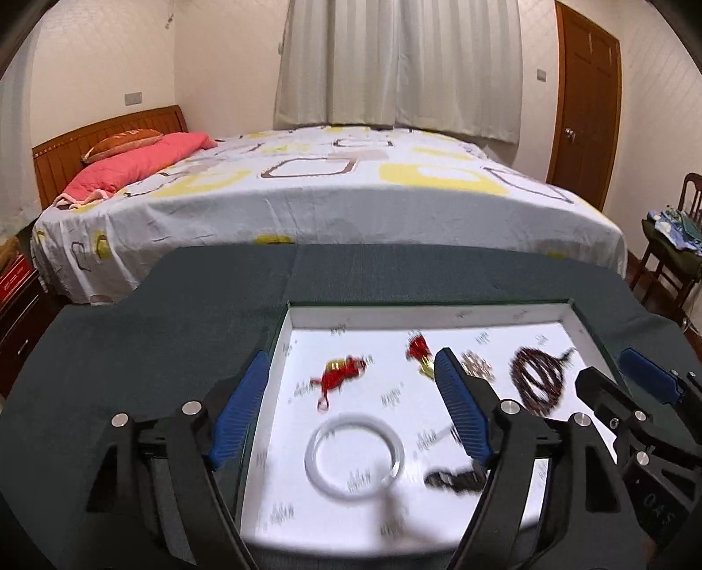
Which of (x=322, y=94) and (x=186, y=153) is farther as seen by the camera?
(x=322, y=94)

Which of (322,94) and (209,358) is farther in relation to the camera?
(322,94)

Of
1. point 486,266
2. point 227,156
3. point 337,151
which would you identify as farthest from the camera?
point 227,156

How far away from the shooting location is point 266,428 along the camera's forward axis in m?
0.17

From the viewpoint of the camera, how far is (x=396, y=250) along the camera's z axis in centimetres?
42.9

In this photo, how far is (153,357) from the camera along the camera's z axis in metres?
0.23

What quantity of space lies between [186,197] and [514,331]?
618mm

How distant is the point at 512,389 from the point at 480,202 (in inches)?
13.29

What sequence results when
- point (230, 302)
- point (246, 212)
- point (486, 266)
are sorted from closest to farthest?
point (230, 302) → point (486, 266) → point (246, 212)

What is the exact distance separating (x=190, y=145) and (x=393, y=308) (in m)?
1.41

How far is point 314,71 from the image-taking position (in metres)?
1.32

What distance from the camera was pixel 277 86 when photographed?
4.696ft

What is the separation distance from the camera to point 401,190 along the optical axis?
43.7cm

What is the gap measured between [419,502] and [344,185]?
45.2 cm

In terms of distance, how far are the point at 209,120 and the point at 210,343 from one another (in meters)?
2.03

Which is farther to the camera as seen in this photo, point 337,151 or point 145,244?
point 337,151

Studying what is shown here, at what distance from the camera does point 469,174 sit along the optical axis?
0.54 metres

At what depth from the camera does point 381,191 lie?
0.44 m

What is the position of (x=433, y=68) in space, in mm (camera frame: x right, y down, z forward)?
(508, -1335, 1228)

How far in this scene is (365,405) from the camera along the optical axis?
0.20 meters

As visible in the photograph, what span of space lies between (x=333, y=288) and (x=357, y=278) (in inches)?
1.46

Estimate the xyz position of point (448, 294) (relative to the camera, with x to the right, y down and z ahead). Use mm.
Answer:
(126, 13, 338)

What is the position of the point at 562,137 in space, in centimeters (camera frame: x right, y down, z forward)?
(161.9, -112.4, 137.5)
